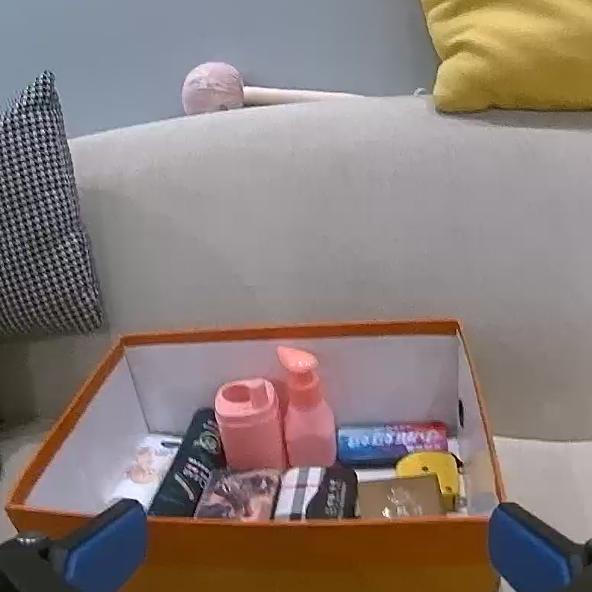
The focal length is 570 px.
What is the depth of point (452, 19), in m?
0.383
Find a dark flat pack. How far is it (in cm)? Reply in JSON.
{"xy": [190, 476], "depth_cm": 44.0}
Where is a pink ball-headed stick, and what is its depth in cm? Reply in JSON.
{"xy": [216, 89], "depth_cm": 55.5}
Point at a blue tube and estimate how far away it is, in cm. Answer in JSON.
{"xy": [391, 442], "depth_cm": 47.8}
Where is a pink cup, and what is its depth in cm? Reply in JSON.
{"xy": [250, 423], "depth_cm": 44.1}
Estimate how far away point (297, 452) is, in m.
0.465
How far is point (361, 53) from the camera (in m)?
0.514
